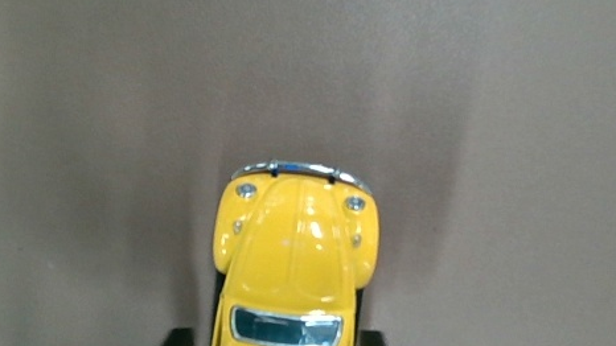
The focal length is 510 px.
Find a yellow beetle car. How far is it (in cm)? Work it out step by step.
Location: (298, 222)
Endpoints: (214, 320), (354, 332)
Apparent span = √((354 - 214)² + (332 - 320)²) = 141 px
Real span ≈ 3.6 cm
Depth = focal length × real span / apparent span = 510 × 3.6 / 141 = 13.0 cm
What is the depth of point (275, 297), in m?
0.130
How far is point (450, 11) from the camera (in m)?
0.152
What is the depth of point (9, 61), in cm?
14.9
